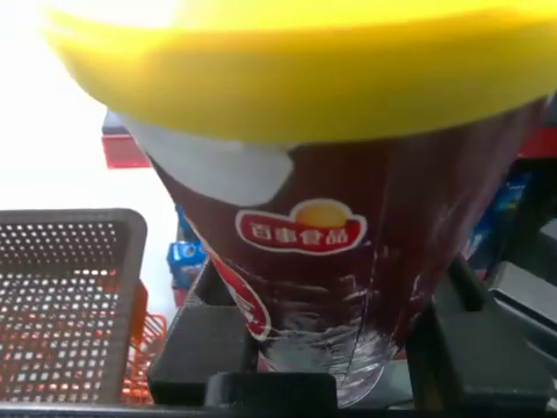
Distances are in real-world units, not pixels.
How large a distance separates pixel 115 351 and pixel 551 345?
1.471 ft

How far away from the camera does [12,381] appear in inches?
15.59

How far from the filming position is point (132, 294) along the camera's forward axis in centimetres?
38.3

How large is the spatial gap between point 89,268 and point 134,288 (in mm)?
118

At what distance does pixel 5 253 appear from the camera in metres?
0.448

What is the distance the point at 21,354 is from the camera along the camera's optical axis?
0.411 m

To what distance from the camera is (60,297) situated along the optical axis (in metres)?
0.447

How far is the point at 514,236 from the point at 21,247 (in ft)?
1.993

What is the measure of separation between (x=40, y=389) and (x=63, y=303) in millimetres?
91

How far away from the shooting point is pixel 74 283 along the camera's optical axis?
458 millimetres

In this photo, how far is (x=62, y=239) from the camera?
0.445 m

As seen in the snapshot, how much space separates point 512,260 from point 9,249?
1.975ft

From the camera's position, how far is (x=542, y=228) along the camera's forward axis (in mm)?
489

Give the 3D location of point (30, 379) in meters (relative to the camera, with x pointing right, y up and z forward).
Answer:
(-0.255, -0.176, 0.397)

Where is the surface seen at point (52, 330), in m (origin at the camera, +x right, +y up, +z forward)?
(-0.249, -0.134, 0.426)

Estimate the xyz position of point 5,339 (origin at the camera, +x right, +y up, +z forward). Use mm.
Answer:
(-295, -142, 418)

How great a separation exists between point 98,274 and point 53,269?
5.2 cm

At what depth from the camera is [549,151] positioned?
47.4 cm
